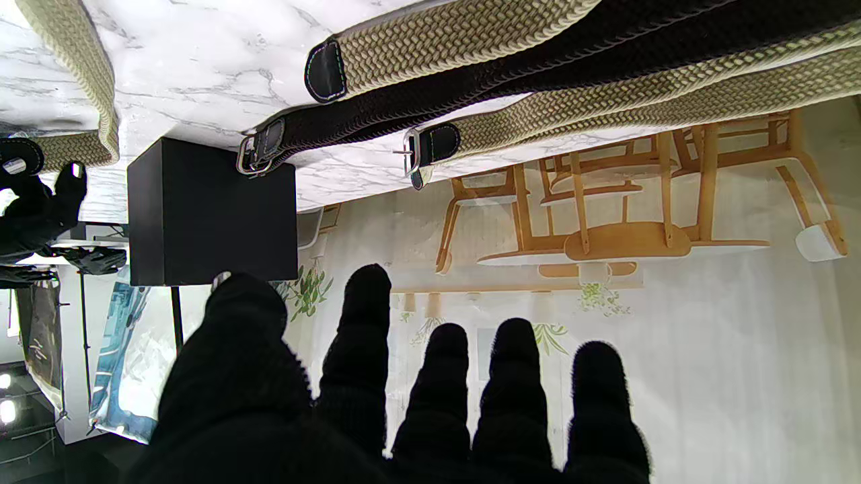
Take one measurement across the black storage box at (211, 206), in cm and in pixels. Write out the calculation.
Actual size ≈ 13.5 cm
Opposite edges: (210, 147), (214, 276)
Apparent size = √((214 − 210)² + (276 − 147)²) = 129 px
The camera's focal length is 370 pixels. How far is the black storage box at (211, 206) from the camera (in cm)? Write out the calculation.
Distance = focal length × actual size ÷ apparent size = 370 × 13.5 ÷ 129 = 38.7 cm
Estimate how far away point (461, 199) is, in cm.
73.5
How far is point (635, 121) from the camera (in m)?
0.288
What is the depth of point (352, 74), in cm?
21.2
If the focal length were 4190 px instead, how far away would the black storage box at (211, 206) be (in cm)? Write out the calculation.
Distance = focal length × actual size ÷ apparent size = 4190 × 13.5 ÷ 129 = 438.5 cm
